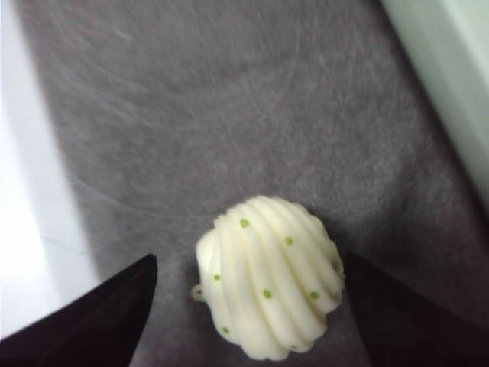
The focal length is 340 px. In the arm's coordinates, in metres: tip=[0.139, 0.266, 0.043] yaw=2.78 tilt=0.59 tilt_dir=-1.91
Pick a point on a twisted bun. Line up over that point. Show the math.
Twisted bun: pixel (267, 287)
Spot straight below the gripper: (253, 265)
Offset right in the image: about 0.004 m
Offset up in the image: about -0.006 m
Image right, in the arm's axes = (cos(yaw), sin(yaw)) = (cos(2.78), sin(2.78)) = (-0.935, 0.354)
Image up, in the arm's axes = (-sin(yaw), cos(yaw)) = (-0.354, -0.935)
Move = offset right * image right + offset up * image up = 0.004 * (-0.935, 0.354) + (-0.006) * (-0.354, -0.935) = (-0.002, 0.007) m
New position = tip + move = (0.139, 0.266) + (-0.002, 0.007) = (0.137, 0.273) m
Length of the move = sqrt((-0.002)^2 + 0.007^2) = 0.007 m
Lined up before moving (within 0.02 m)? 0.007 < 0.02, so yes
